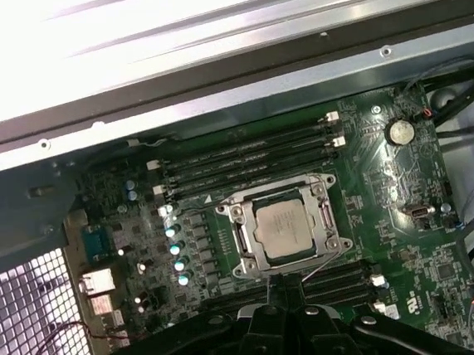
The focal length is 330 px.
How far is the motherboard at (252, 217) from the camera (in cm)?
27.0
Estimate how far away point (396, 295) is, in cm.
27.5
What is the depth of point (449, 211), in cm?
27.3
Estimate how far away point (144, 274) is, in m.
0.278
